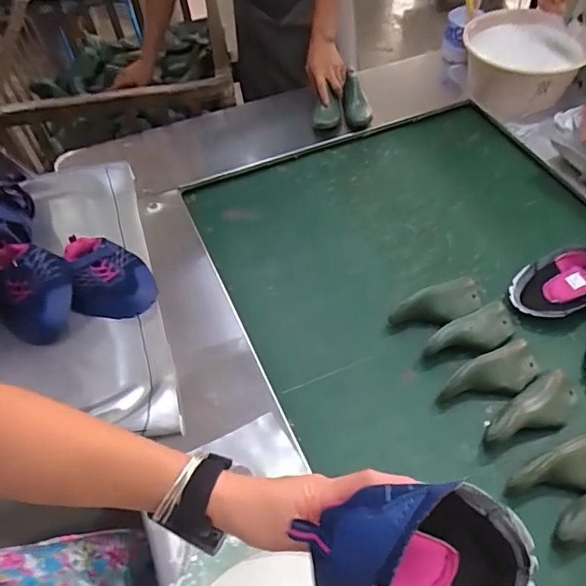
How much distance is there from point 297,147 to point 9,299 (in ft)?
2.275

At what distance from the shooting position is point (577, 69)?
1.180 metres

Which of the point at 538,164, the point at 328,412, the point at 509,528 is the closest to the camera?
the point at 509,528

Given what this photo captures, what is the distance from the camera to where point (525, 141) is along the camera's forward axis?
45.82 inches

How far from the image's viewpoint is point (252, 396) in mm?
794

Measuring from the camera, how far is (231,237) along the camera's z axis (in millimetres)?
1068

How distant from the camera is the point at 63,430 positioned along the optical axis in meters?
0.372

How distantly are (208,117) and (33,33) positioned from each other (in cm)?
71.5

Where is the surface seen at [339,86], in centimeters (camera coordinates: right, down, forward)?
(11.6, -49.6, 126.0)

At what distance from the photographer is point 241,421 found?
77.7cm

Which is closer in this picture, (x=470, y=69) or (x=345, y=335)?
(x=345, y=335)

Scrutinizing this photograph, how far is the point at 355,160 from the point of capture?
3.974ft

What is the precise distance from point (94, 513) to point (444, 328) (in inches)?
25.58

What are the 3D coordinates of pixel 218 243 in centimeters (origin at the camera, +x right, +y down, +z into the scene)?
(-15.3, -9.9, 106.0)

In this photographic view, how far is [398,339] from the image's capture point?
87.4 centimetres

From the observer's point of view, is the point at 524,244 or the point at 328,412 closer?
the point at 328,412

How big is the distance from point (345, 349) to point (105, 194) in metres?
0.637

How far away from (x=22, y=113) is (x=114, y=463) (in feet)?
3.799

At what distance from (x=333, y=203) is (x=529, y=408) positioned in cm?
61.3

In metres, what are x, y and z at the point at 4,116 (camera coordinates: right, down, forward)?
(-0.659, -0.399, 1.239)

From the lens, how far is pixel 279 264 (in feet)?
3.378

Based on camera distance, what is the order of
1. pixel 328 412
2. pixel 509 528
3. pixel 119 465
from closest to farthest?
pixel 509 528, pixel 119 465, pixel 328 412

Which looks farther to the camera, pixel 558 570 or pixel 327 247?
pixel 327 247
